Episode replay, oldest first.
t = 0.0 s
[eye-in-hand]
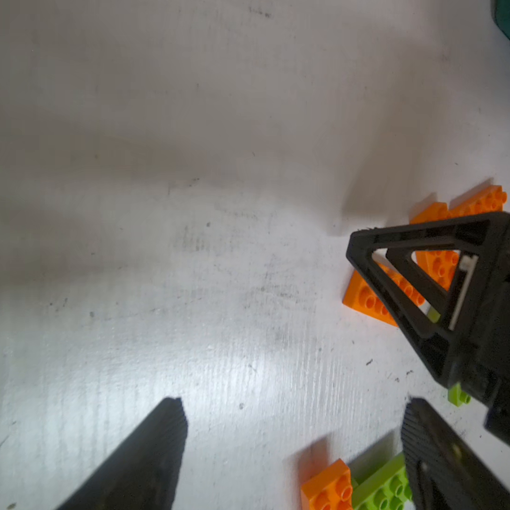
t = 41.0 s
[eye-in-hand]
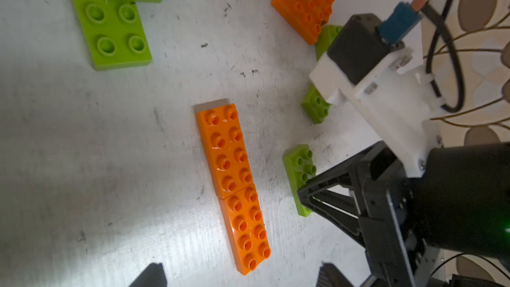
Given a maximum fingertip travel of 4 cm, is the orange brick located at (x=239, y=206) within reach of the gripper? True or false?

False.

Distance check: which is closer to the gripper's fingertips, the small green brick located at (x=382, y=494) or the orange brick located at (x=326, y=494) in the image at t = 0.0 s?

The orange brick.

